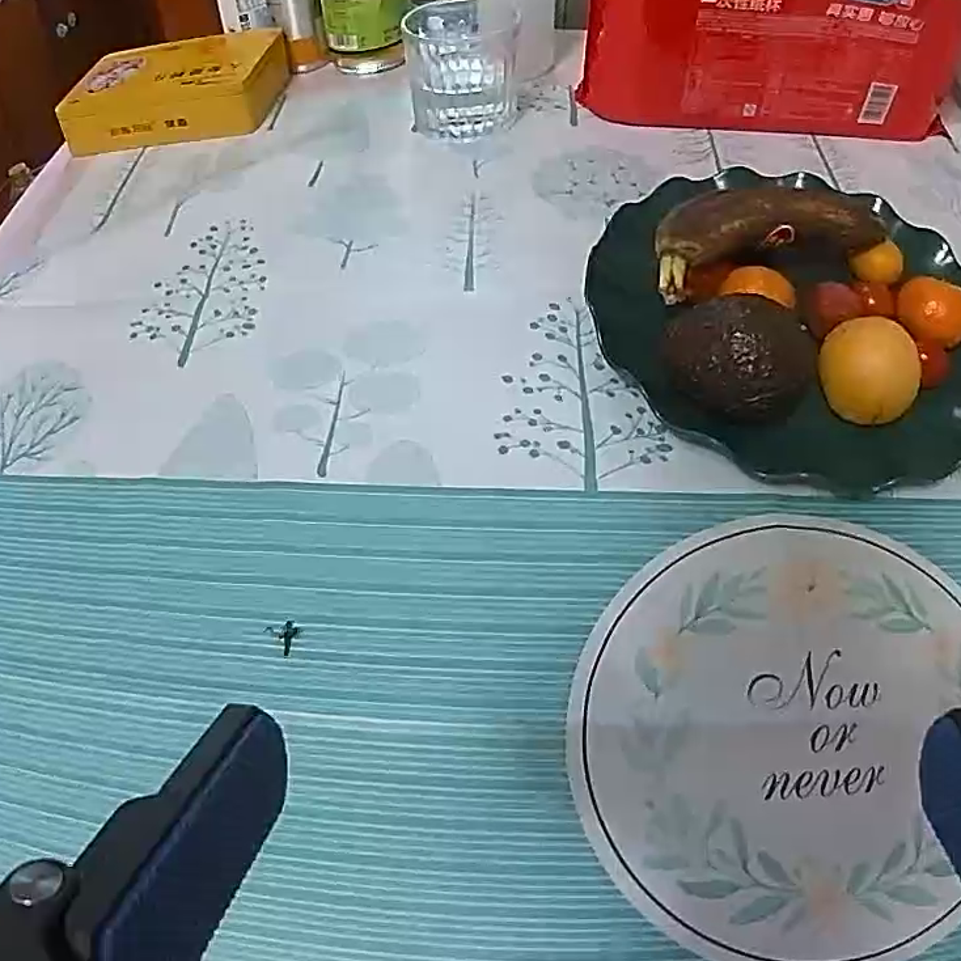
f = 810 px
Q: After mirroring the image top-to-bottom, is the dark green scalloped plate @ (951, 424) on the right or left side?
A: right
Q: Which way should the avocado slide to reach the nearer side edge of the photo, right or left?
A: right
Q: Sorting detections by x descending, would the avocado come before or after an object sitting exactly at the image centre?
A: before
